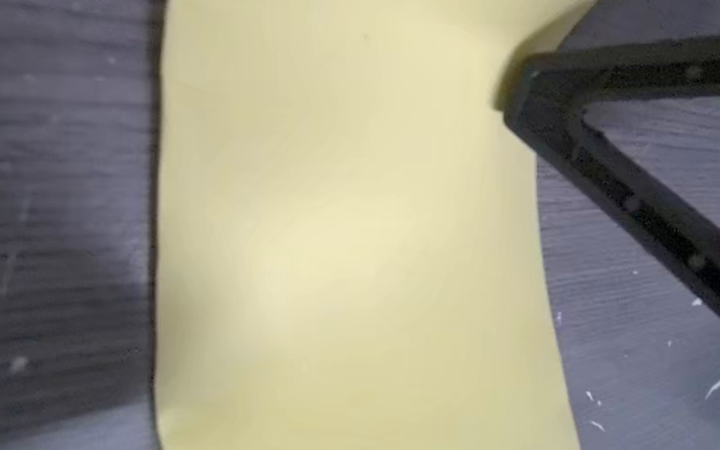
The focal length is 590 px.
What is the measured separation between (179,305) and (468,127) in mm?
67

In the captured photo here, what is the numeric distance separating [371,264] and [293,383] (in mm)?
29

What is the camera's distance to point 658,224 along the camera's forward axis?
0.123 meters

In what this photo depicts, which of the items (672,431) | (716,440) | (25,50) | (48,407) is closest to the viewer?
(25,50)

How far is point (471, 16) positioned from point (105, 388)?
90 millimetres

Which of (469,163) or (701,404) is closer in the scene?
(469,163)

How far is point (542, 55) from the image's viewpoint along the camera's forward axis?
0.121 m

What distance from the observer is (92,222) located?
0.085 metres

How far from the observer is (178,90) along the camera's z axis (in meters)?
0.085

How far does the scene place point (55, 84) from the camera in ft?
0.243

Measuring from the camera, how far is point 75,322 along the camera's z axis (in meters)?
0.089

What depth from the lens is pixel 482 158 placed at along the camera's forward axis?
0.132m

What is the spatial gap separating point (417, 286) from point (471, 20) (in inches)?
2.10

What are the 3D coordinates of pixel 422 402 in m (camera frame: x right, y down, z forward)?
(0.015, 0.042, 0.153)

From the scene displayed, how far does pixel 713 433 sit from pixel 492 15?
1.257ft

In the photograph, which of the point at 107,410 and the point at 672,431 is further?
the point at 672,431

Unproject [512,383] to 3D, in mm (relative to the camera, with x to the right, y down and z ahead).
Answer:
(43, 44, 182)

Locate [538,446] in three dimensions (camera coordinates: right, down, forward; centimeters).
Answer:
(6.0, 7.2, 21.7)

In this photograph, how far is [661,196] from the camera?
0.398 feet

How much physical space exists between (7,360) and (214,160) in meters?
0.043

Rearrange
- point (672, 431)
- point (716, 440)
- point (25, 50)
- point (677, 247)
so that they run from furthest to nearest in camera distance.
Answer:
point (716, 440) > point (672, 431) > point (677, 247) > point (25, 50)

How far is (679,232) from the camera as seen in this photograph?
0.122m

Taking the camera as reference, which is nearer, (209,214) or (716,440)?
(209,214)
